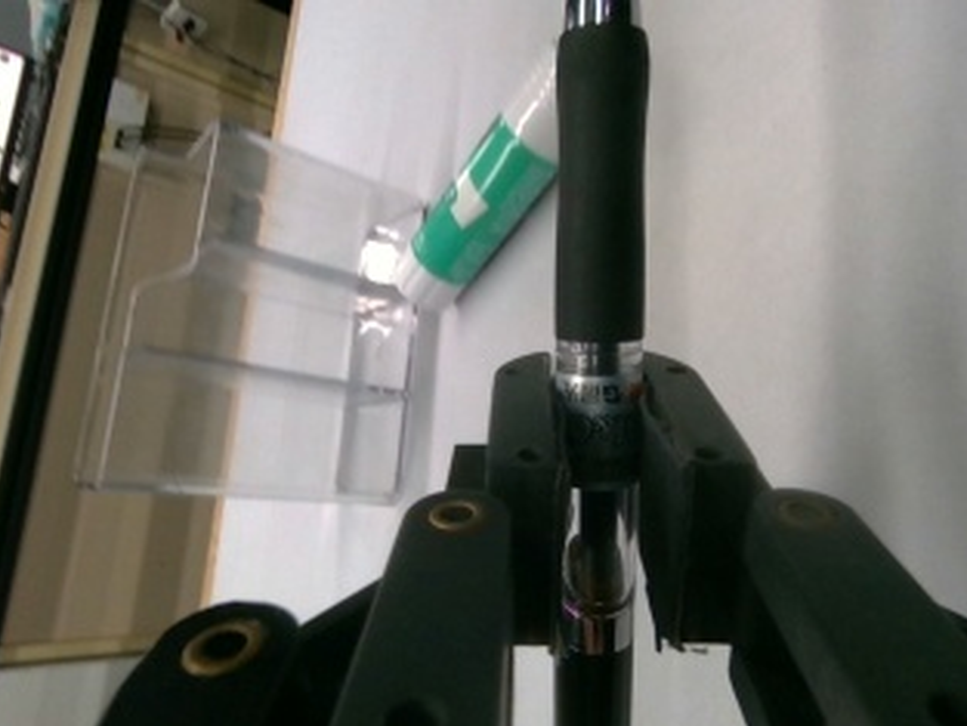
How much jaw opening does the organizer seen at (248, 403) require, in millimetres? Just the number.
115
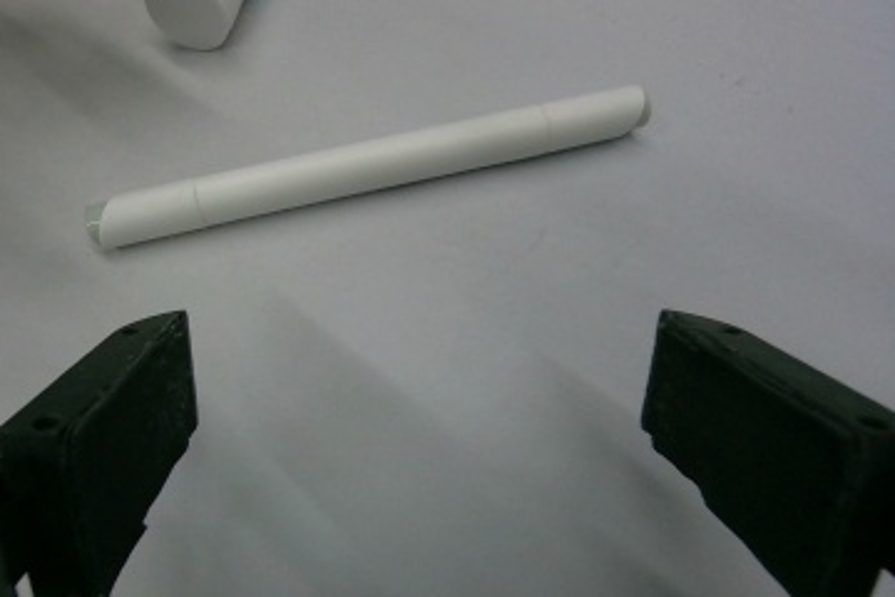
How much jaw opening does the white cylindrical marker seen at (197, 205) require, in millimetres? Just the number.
12
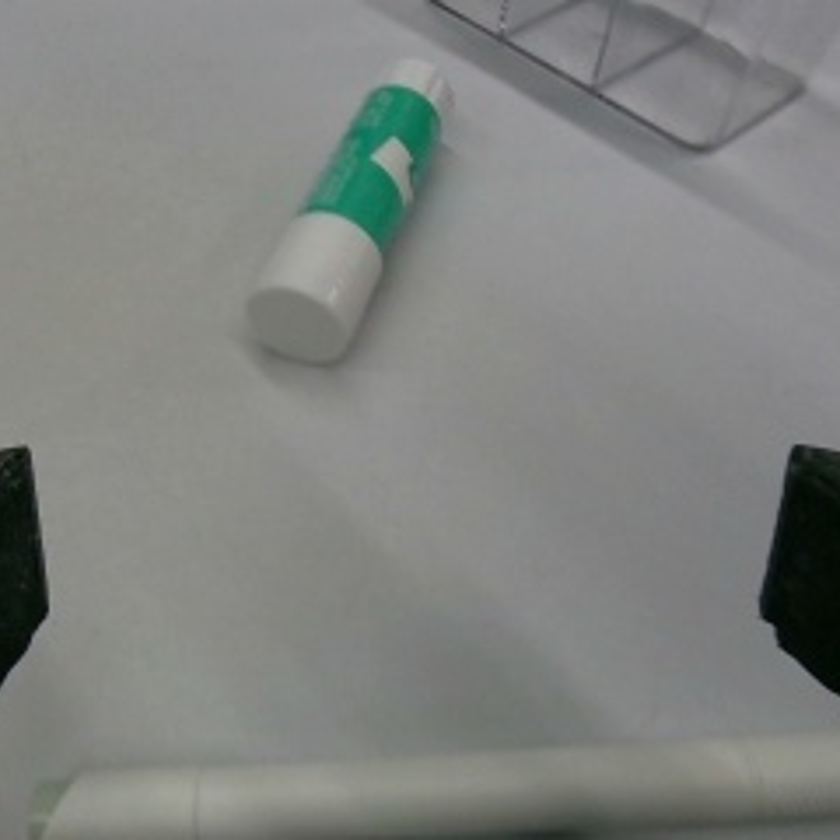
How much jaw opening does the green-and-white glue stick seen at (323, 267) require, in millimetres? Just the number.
23
